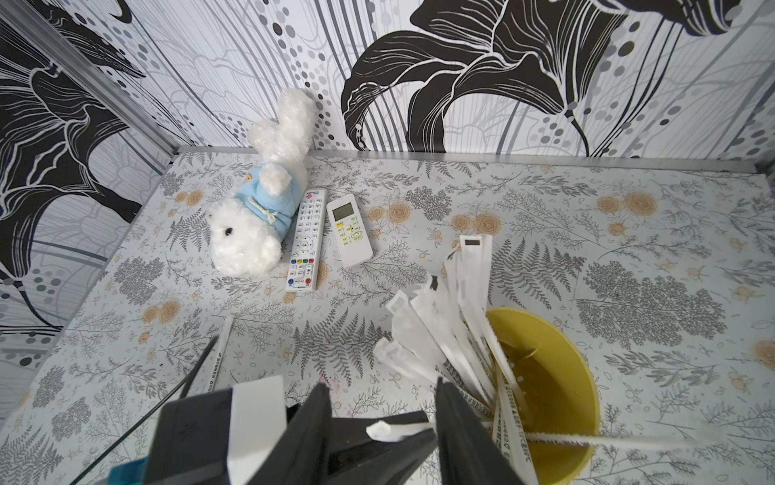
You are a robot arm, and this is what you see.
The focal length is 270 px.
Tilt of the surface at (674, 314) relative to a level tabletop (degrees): 0
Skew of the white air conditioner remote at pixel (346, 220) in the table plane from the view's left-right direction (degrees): 71
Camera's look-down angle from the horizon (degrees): 61
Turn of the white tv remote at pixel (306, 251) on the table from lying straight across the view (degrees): 88
